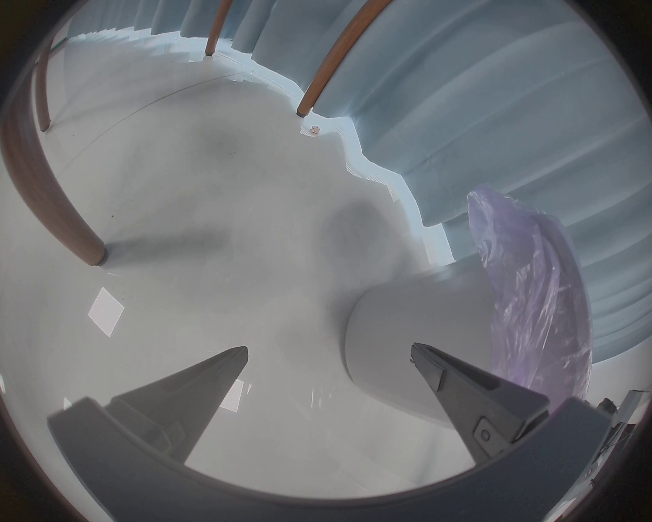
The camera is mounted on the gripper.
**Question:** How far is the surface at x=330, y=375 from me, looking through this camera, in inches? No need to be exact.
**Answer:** 8

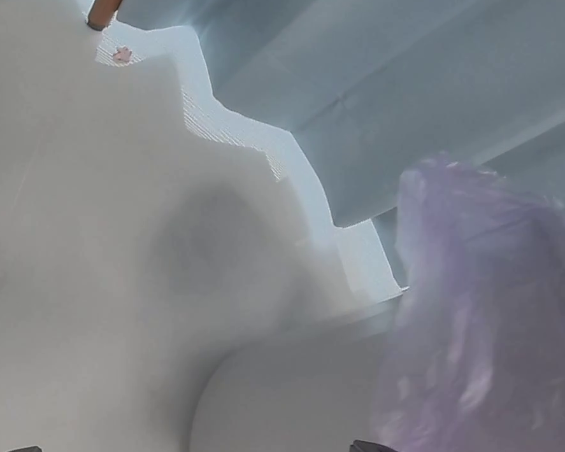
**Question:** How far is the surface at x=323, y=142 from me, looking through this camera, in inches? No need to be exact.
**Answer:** 19

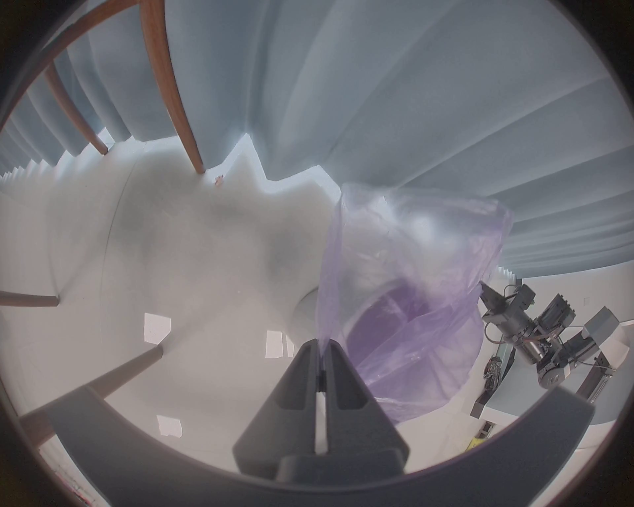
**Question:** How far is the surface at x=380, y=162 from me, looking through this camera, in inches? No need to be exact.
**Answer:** 12

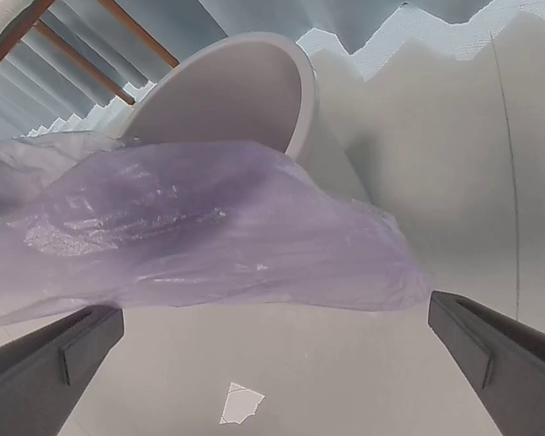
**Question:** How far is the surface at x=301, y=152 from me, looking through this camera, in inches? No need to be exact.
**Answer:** 7

